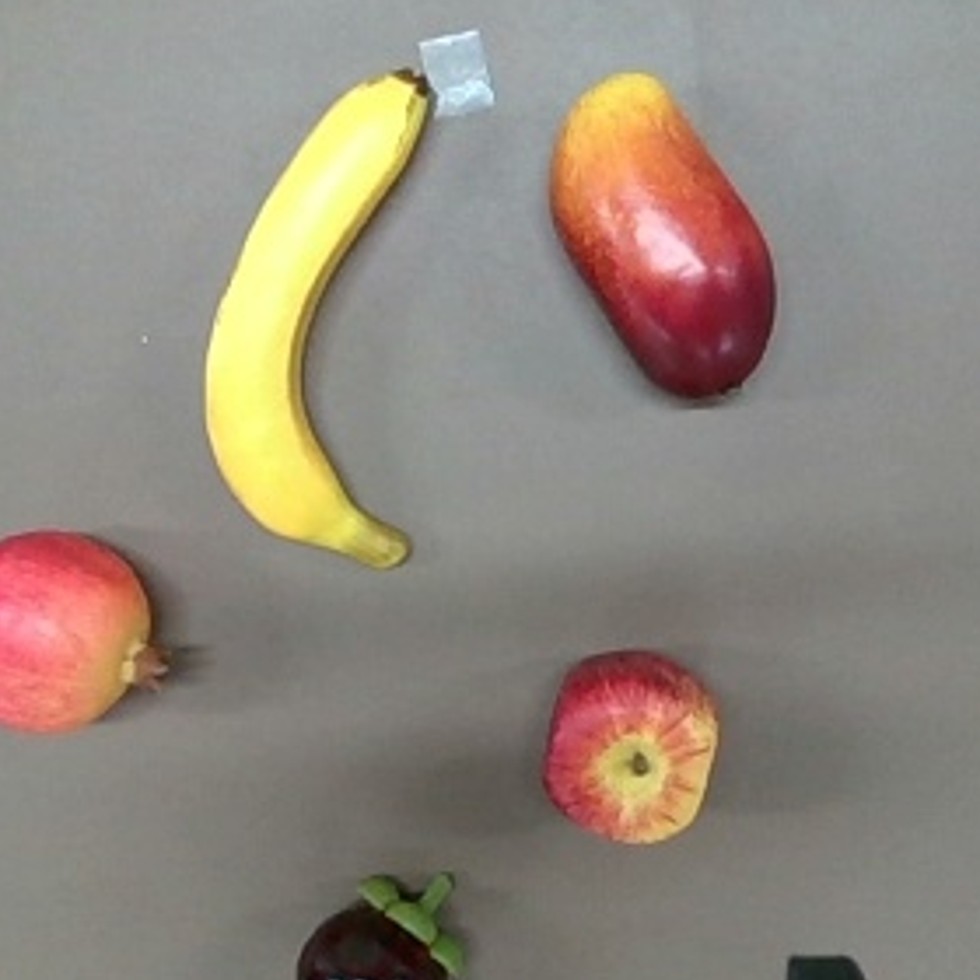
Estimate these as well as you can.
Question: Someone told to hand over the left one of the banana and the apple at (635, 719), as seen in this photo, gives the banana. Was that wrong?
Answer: no

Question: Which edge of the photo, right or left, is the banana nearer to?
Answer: left

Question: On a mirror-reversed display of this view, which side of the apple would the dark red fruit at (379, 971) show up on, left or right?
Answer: right

